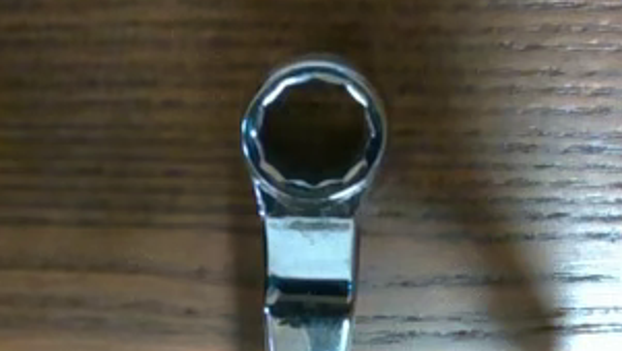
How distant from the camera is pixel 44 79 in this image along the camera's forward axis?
3.55 inches

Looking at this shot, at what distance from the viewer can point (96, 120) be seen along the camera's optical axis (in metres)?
0.09

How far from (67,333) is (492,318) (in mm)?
67

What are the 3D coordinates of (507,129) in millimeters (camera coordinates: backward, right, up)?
(-95, 27, 6)

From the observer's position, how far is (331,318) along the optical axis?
9.4 centimetres

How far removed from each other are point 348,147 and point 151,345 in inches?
1.74

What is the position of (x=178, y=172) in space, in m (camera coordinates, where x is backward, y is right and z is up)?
(-0.095, -0.019, 0.000)

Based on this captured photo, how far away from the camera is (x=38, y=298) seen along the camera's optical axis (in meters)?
0.10

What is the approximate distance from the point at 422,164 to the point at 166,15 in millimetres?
40

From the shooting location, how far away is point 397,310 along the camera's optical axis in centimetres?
10.3

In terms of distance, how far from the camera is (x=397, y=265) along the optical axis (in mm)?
101

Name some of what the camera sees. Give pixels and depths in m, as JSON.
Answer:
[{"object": "wrench", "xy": [300, 325], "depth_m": 0.094}]

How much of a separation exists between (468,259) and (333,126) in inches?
1.14

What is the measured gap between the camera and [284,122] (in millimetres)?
93

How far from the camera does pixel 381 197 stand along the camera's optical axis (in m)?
0.10
